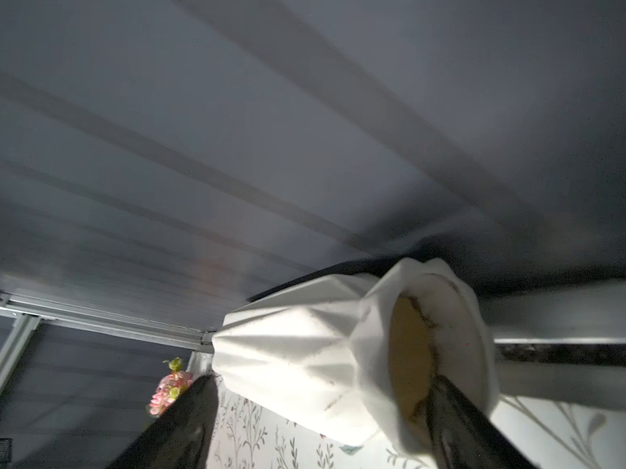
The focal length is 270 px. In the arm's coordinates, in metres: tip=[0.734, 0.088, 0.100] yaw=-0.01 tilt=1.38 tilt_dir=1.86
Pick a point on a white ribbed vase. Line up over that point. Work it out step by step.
White ribbed vase: at (304, 352)
Going straight down, the gripper lands at: (343, 396)
Gap right in the picture ≈ -0.012 m
Gap up in the picture ≈ 0.017 m
Picture right, in the arm's axes = (cos(yaw), sin(yaw)) = (cos(-0.01), sin(-0.01)) = (1.000, -0.010)
Picture up, in the arm's axes = (-sin(yaw), cos(yaw)) = (0.010, 1.000)
Move = gap right × picture right + gap up × picture up = -0.012 × (1.000, -0.010) + 0.017 × (0.010, 1.000) = (-0.012, 0.017) m
Target = tip + move = (0.734, 0.088) + (-0.012, 0.017) = (0.722, 0.105) m
Distance to move = √((-0.012)² + 0.017²) = 0.021 m
Lined up already (within 0.02 m)? 0.021 ≥ 0.02, so no
